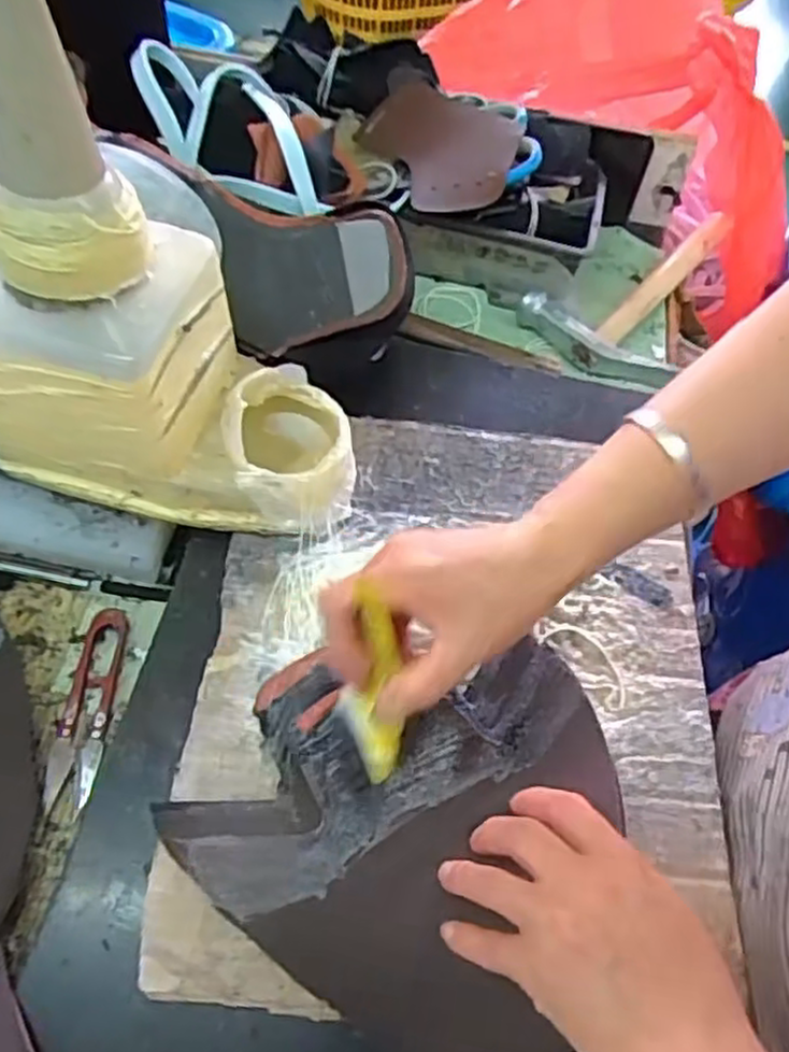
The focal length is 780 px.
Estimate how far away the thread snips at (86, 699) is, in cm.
43.0
